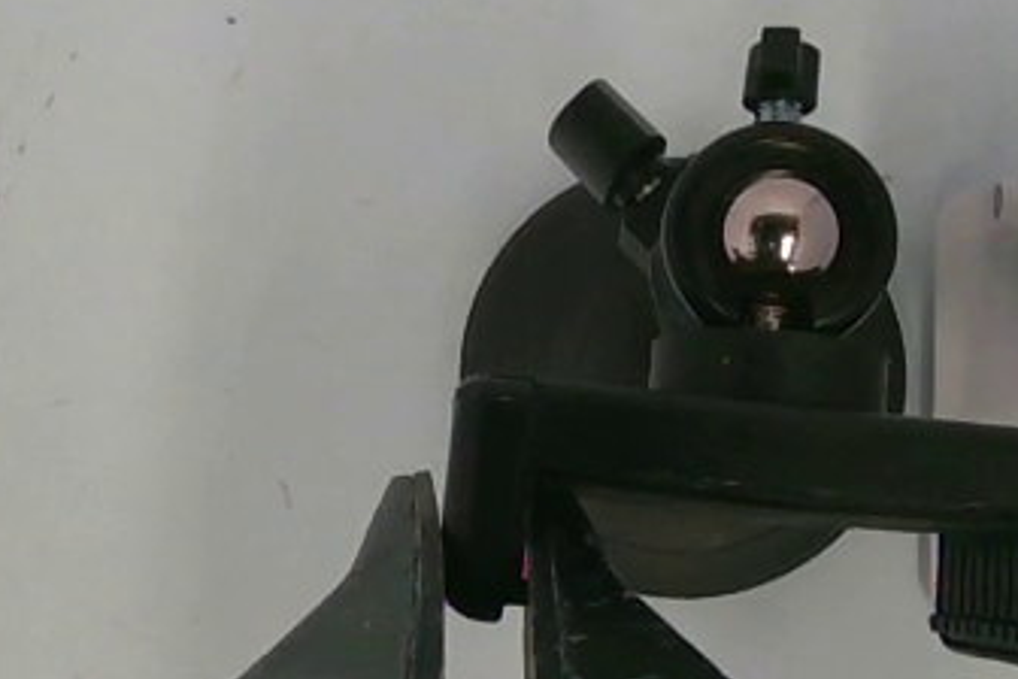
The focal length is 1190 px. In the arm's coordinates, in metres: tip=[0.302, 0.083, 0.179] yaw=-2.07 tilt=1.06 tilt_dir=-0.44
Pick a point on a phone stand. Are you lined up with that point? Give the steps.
Phone stand: at (780, 450)
Where the gripper would land, going straight down: (494, 506)
Offset right in the image ≈ 0.033 m
Offset up in the image ≈ 0.004 m
Image right, in the arm's axes = (cos(yaw), sin(yaw)) = (cos(-2.07), sin(-2.07)) = (-0.479, -0.878)
Image up, in the arm's axes = (-sin(yaw), cos(yaw)) = (0.878, -0.479)
Move = offset right · image right + offset up · image up = 0.033 · (-0.479, -0.878) + 0.004 · (0.878, -0.479) = (-0.012, -0.031) m
New position = tip + move = (0.302, 0.083) + (-0.012, -0.031) = (0.290, 0.052) m
Length of the move = √((-0.012)² + (-0.031)²) = 0.033 m
Lined up (within 0.02 m)? 0.033 ≥ 0.02, so no
